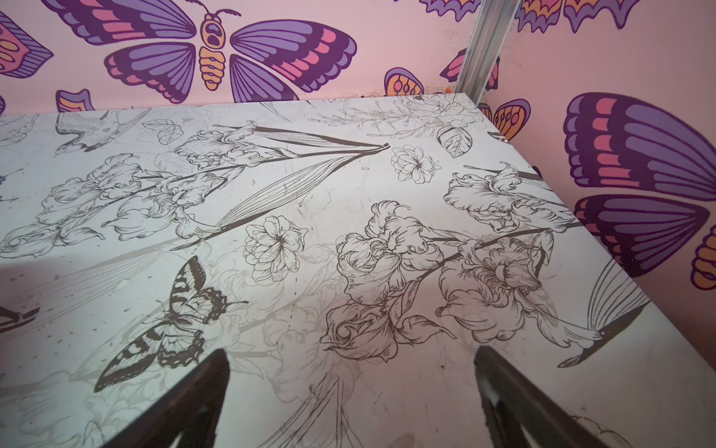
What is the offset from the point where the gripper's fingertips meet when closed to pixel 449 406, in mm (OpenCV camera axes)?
(58, 54, 58)

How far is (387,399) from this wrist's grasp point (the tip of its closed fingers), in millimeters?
81

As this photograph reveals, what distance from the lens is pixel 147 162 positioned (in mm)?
281

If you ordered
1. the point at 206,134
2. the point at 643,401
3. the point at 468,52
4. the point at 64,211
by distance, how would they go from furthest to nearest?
the point at 468,52
the point at 206,134
the point at 64,211
the point at 643,401

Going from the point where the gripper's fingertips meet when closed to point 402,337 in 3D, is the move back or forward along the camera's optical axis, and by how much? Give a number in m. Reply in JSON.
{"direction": "forward", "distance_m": 0.082}

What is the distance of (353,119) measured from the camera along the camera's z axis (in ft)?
1.16

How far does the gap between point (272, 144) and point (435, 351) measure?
27.1 centimetres

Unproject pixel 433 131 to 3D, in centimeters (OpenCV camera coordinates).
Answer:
(11.1, -11.6, 34.4)

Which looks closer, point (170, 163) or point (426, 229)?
point (426, 229)

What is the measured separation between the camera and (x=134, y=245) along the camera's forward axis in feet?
0.70

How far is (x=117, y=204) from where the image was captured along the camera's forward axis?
0.794ft

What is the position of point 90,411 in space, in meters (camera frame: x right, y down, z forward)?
(-0.152, 0.102, 0.145)

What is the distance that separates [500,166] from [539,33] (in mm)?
175

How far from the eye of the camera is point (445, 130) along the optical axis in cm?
34.5

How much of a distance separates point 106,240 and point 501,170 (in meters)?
0.40

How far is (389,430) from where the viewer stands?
0.475 ft

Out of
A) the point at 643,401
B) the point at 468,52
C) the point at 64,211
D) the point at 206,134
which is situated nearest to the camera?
the point at 643,401

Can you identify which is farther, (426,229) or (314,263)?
(426,229)

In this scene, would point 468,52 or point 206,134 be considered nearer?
point 206,134

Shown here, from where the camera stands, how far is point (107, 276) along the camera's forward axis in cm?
19.5

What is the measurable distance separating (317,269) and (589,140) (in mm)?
320

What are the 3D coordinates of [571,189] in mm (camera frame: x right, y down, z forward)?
(261, -37, 299)

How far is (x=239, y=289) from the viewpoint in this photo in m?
0.19

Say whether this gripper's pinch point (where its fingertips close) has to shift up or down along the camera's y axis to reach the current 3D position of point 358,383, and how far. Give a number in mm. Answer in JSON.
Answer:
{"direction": "down", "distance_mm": 45}

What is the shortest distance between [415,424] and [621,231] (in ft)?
0.92

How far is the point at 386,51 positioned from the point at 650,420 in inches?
17.67

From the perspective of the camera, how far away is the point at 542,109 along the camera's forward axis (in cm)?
32.5
